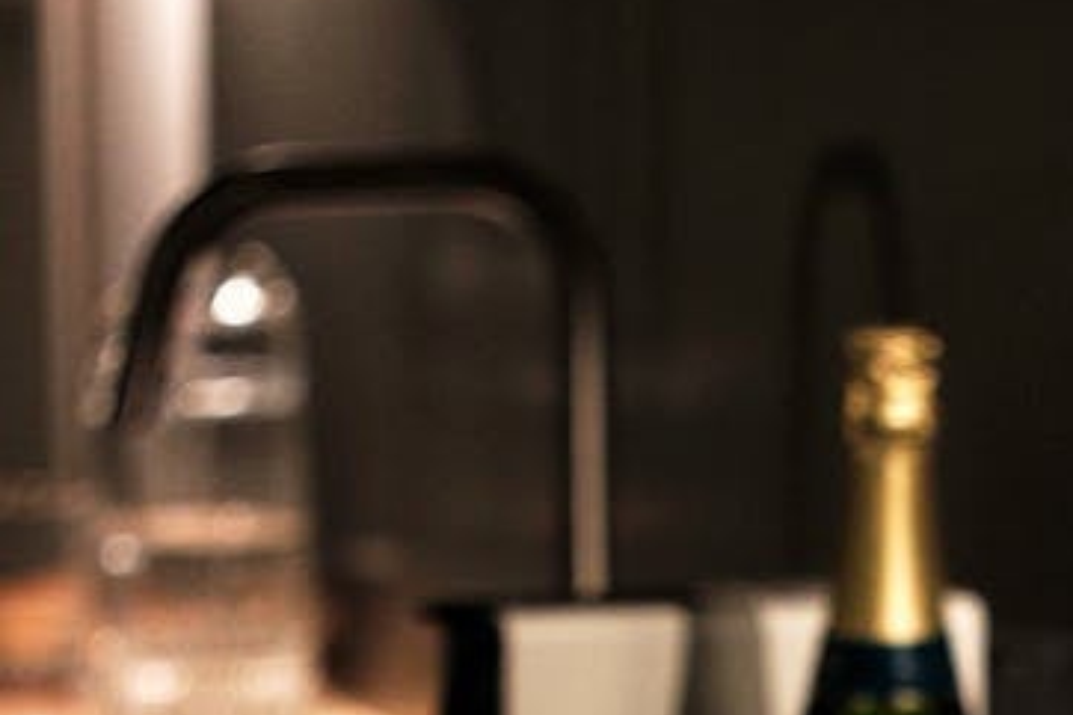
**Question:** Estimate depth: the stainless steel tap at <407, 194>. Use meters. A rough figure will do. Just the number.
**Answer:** 2.6

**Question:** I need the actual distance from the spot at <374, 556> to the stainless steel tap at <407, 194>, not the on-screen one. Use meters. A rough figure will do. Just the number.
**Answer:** 1.2

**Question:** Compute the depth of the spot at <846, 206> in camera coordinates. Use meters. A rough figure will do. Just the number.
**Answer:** 2.8

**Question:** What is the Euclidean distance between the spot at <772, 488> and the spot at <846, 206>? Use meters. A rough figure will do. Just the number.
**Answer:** 0.2

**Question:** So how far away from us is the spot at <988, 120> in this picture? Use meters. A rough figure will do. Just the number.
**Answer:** 2.6

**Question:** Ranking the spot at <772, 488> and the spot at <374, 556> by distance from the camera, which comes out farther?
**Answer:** spot at <374, 556>

